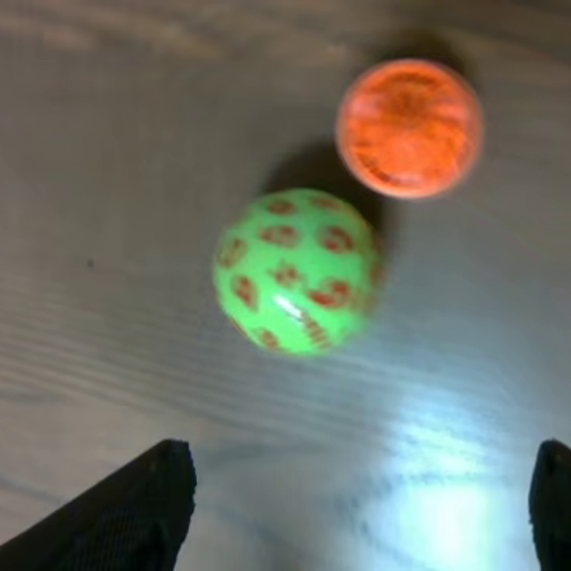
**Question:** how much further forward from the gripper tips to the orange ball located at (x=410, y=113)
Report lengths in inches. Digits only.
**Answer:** 5.2

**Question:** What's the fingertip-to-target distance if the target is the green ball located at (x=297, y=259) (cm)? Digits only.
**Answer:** 9.2

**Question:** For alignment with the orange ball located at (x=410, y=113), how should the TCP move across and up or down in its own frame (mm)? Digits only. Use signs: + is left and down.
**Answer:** [-22, -45]

